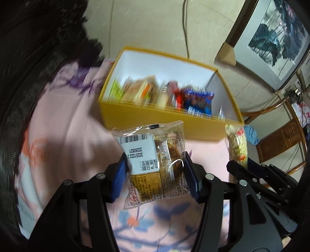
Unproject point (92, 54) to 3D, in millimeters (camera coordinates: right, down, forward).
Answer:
(-232, -256, 342)

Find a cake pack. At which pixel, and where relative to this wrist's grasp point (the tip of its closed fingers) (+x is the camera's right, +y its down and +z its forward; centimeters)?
(153, 164), offset (-0.1, 0.2, -3.0)

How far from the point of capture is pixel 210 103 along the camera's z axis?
11.12 inches

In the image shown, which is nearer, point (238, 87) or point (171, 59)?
point (171, 59)

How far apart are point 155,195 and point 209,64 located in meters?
0.587

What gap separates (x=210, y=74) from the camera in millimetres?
366

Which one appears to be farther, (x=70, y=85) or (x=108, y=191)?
(x=70, y=85)

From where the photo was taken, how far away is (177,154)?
0.350ft

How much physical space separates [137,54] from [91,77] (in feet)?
0.604

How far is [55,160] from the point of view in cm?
20.1

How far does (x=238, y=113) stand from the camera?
255 mm

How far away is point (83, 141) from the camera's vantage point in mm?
248

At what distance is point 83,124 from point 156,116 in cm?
19.5

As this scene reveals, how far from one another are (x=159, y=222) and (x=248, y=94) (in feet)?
2.928

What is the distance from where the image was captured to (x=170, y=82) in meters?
0.364

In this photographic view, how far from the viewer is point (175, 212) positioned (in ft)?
0.684

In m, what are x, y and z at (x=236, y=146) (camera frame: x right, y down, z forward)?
(0.108, 0.030, 0.129)

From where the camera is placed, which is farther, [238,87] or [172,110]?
[238,87]
